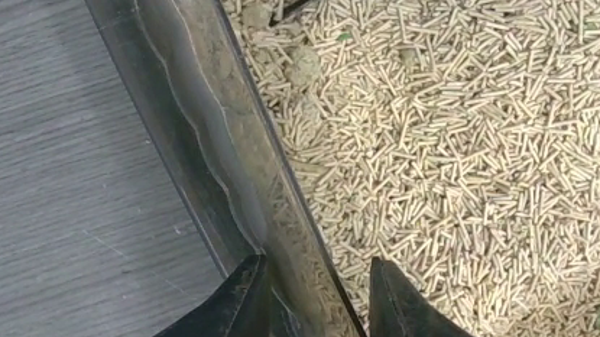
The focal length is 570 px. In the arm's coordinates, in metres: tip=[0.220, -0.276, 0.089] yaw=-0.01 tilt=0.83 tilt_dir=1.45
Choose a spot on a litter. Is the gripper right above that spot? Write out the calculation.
Litter: pixel (541, 116)
Where the gripper would land: (315, 269)
Offset right in the image ~ 0.088 m
Offset up in the image ~ 0.048 m
Image right, in the arm's axes = (cos(yaw), sin(yaw)) = (cos(-0.01), sin(-0.01)) = (1.000, -0.010)
Image up, in the arm's axes = (-sin(yaw), cos(yaw)) = (0.010, 1.000)
Move = offset right * image right + offset up * image up = 0.088 * (1.000, -0.010) + 0.048 * (0.010, 1.000) = (0.088, 0.047) m
Target = tip + move = (0.220, -0.276) + (0.088, 0.047) = (0.308, -0.229) m
Length of the move = sqrt(0.088**2 + 0.047**2) = 0.100 m
Lined up (within 0.02 m)? 0.100 >= 0.02, so no
